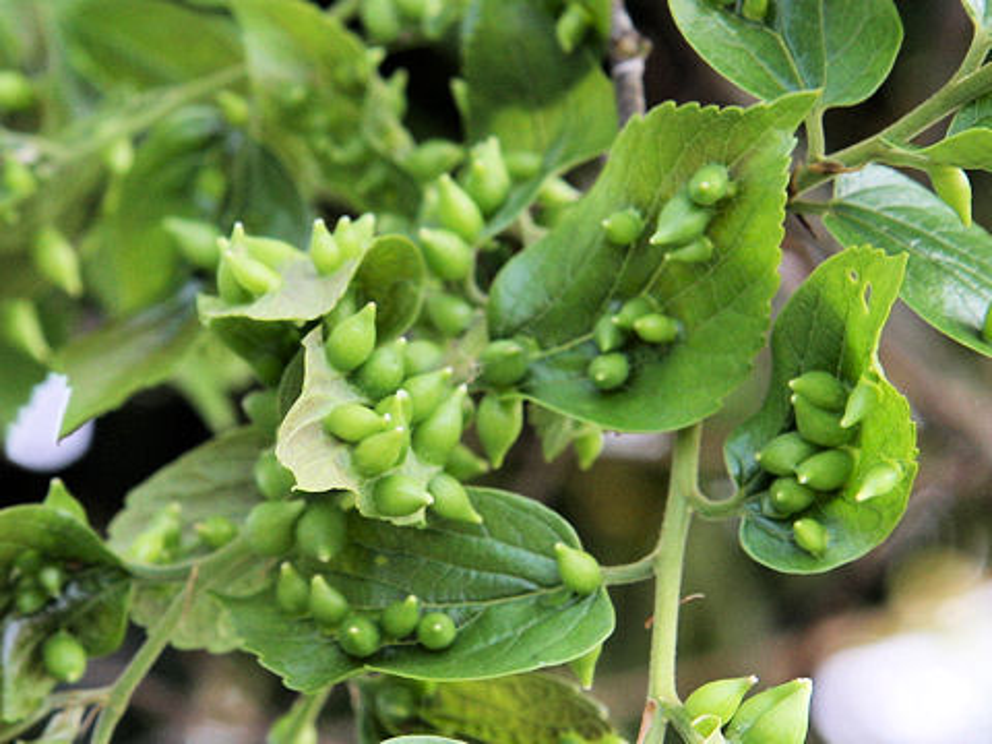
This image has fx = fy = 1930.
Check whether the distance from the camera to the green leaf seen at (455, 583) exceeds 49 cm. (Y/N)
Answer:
N
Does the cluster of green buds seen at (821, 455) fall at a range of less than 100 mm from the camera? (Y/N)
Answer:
N
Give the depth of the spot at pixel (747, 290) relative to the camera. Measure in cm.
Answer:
23.4 cm
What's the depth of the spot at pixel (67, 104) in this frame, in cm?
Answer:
34.6 cm
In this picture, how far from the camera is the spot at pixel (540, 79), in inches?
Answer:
11.2 in
